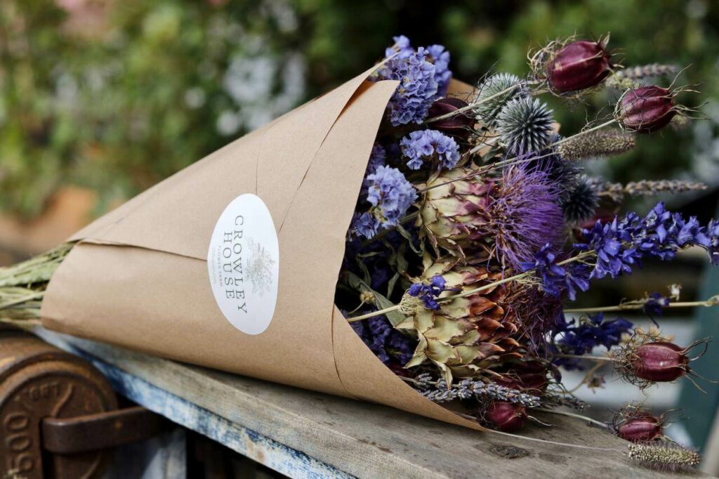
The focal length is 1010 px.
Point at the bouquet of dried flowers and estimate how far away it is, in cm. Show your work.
Location: (516, 240)
Opposite edges: (441, 46), (631, 456)
Size in the image = sqrt((631 - 441)^2 + (456 - 46)^2) = 452 px
Actual size ≈ 19.2 cm
Depth = focal length * actual size / size in the image = 1010 * 19.2 / 452 = 42.9 cm
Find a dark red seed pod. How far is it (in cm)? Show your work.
Location: (578, 66)
Opposite edges: (547, 79), (609, 53)
Size in the image = sqrt((609 - 547)^2 + (79 - 53)^2) = 67 px
Actual size ≈ 2.8 cm
Depth = focal length * actual size / size in the image = 1010 * 2.8 / 67 = 42.2 cm
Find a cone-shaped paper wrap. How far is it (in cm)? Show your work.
Location: (175, 239)
Opposite edges: (53, 329), (351, 217)
Size in the image = sqrt((351 - 53)^2 + (329 - 217)^2) = 318 px
Actual size ≈ 14.3 cm
Depth = focal length * actual size / size in the image = 1010 * 14.3 / 318 = 45.4 cm
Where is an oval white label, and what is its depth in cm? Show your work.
Location: (244, 264)
Opposite edges: (243, 195), (247, 333)
Size in the image = sqrt((247 - 243)^2 + (333 - 195)^2) = 138 px
Actual size ≈ 6.0 cm
Depth = focal length * actual size / size in the image = 1010 * 6.0 / 138 = 43.9 cm
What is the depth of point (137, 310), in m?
0.476
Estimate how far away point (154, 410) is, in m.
0.517
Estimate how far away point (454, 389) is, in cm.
42.3
